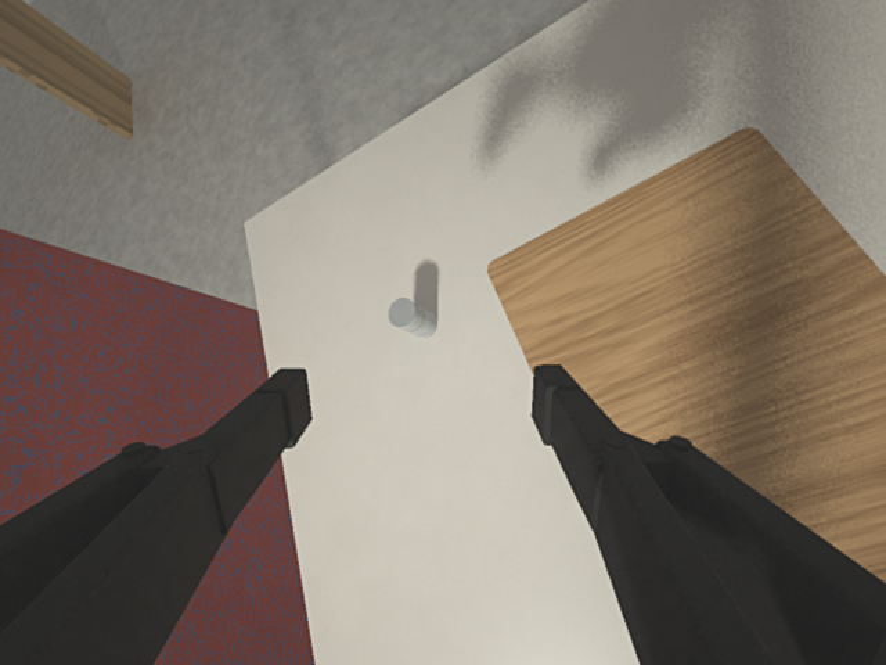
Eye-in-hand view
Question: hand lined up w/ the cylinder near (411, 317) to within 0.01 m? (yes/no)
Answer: No.

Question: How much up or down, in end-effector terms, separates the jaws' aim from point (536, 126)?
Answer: Up 0.154 m.

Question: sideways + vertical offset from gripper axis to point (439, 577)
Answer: Right 0.005 m; down 0.240 m.

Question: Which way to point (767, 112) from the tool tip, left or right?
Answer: Right.

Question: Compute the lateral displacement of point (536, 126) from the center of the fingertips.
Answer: Right 0.104 m.

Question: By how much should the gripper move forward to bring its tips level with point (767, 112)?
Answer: 0.223 m.

